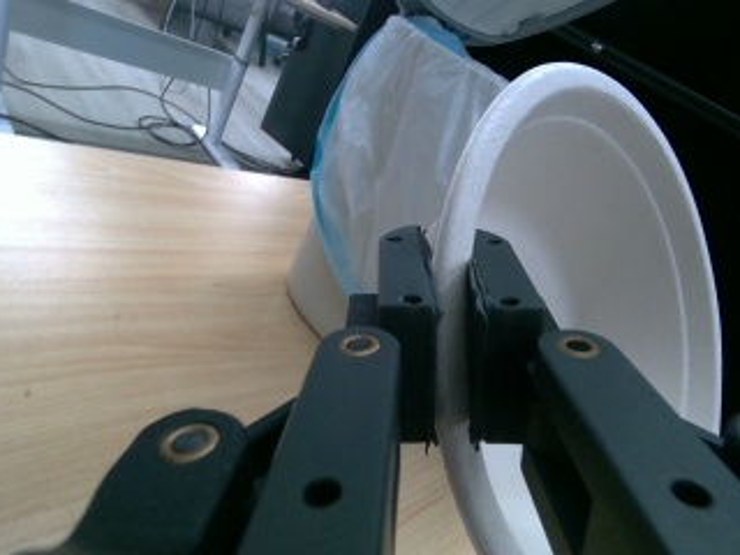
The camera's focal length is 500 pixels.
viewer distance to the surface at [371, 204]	348 mm.
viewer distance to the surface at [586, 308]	201 mm.
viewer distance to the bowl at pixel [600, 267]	198 mm.
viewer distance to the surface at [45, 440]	259 mm.
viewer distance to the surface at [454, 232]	102 mm.
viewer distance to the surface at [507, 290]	88 mm.
